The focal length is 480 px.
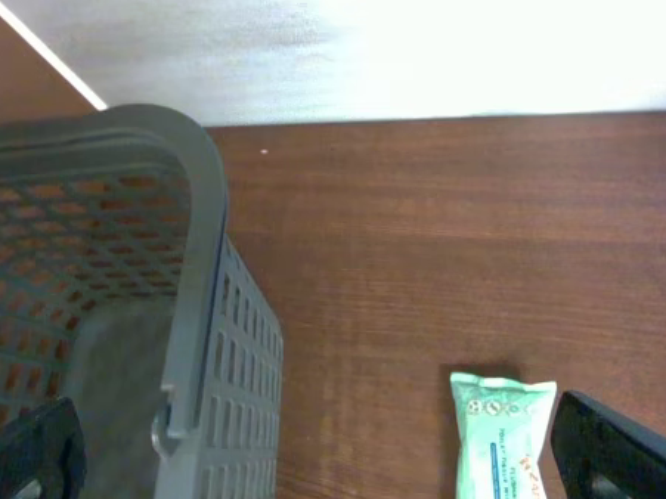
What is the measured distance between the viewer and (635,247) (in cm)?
46.0

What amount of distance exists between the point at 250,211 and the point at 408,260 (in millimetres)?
195

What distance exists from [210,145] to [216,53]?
32.5 cm

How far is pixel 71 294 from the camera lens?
0.49 metres

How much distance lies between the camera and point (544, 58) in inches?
18.37

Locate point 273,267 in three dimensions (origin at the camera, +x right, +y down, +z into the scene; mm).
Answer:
(-66, 20, 530)

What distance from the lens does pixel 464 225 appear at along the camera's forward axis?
0.51 metres

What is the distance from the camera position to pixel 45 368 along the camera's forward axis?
0.47 metres

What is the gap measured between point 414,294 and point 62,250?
1.079ft

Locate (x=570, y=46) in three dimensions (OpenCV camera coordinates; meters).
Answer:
(0.221, -0.189, 0.450)

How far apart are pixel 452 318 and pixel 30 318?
16.02 inches

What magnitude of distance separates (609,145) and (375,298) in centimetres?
29.4

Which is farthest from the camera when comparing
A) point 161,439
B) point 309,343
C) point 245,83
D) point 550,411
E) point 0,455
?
point 245,83

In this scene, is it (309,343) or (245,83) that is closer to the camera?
(309,343)

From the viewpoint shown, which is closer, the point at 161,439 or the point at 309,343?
the point at 161,439

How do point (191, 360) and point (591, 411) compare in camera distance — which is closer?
point (591, 411)

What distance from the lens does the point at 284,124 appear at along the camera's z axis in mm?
608

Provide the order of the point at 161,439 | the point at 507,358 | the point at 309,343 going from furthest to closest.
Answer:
the point at 309,343 > the point at 507,358 > the point at 161,439

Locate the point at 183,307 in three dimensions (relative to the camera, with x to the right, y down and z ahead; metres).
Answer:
(-0.066, 0.026, 0.209)

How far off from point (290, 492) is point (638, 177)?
1.503 feet

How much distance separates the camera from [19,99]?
1.749 feet

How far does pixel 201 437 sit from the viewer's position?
19.5 centimetres

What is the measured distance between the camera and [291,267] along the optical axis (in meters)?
0.53
